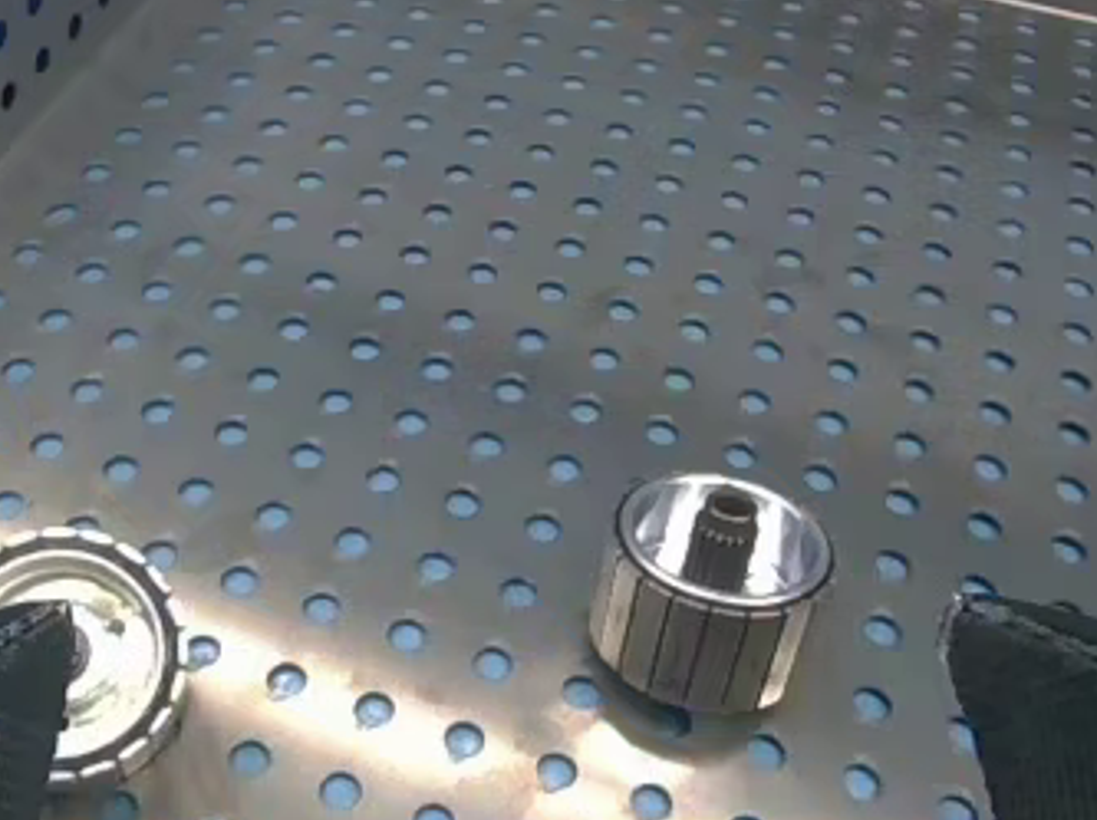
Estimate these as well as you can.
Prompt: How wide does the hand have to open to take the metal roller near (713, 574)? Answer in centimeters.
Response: About 3.3 cm.

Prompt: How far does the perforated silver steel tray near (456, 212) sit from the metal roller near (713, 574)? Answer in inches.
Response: Just about 5.2 in.

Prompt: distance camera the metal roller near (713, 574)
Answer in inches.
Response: Maybe 8.4 in.

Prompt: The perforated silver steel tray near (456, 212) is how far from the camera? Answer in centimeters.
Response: About 31.2 cm from the camera.

